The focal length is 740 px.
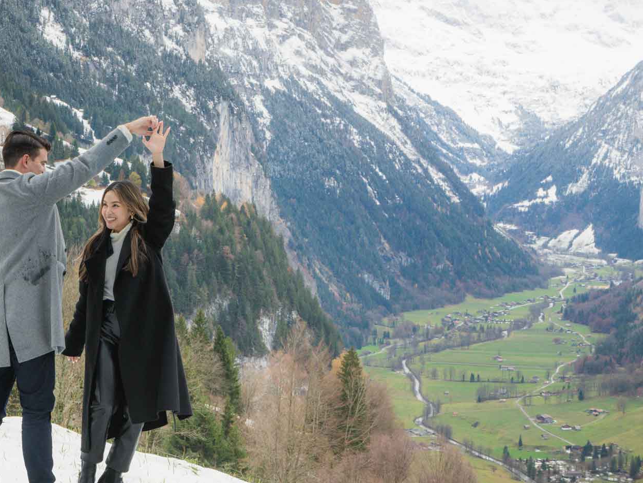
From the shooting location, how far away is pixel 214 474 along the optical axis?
1055 cm

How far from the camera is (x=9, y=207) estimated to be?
21.5 ft

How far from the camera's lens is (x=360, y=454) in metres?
40.2

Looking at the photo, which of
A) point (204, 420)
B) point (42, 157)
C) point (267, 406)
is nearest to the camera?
point (42, 157)

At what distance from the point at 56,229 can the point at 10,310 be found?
81 centimetres

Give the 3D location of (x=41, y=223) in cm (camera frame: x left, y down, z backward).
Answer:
(249, -16, -668)

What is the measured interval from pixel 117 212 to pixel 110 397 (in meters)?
1.80

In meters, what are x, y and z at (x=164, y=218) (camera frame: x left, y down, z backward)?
(1.49, -0.22, -7.08)

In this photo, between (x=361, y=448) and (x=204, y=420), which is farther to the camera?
(x=361, y=448)

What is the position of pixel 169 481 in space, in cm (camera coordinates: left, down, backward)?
(184, 290, -914)

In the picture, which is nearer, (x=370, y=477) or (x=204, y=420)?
(x=204, y=420)

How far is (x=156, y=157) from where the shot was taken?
6905 mm

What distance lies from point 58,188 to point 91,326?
1.43 meters

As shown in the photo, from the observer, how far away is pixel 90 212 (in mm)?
79406

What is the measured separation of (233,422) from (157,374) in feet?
95.9

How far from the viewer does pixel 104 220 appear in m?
7.09

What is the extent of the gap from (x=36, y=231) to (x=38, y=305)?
2.17 feet

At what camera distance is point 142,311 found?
23.3ft

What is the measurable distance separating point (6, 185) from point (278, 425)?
93.3 ft

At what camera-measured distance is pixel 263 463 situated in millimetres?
33742

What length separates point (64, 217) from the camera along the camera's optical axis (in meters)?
72.9

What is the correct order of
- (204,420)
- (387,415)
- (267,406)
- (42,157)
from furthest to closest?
(387,415) → (267,406) → (204,420) → (42,157)

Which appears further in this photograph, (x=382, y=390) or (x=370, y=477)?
(x=382, y=390)
